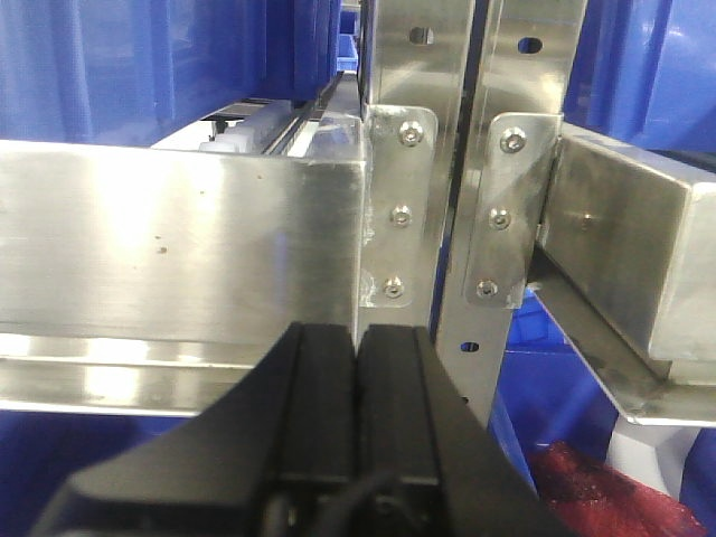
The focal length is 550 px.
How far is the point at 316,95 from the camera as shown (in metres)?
0.608

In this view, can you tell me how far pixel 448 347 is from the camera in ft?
1.200

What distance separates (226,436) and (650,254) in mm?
200

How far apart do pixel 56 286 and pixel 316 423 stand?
151mm

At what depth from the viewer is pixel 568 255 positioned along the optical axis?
286 millimetres

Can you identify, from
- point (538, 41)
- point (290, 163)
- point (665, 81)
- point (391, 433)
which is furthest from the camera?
point (665, 81)

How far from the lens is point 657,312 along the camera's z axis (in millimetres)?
213

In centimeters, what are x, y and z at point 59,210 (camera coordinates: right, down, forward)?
(-9.6, -1.1, 18.8)

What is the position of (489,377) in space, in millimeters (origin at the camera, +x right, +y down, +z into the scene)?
(101, 94, 388)

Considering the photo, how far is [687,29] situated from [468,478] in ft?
1.424

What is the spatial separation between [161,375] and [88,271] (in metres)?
0.047

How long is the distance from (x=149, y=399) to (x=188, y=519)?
0.170 m

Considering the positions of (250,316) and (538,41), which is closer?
(250,316)

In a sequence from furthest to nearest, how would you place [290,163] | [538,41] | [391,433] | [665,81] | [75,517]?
[665,81] → [538,41] → [290,163] → [391,433] → [75,517]

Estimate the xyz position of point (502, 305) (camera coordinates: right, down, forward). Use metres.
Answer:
(0.099, 0.039, 0.349)

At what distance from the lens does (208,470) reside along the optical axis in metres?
0.061

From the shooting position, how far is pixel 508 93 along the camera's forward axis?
289mm

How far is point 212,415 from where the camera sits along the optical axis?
0.251 ft

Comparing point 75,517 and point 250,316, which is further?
point 250,316

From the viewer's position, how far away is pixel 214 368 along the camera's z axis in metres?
0.207

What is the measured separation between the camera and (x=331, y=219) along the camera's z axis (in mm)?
190

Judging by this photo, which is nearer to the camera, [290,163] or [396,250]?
[290,163]
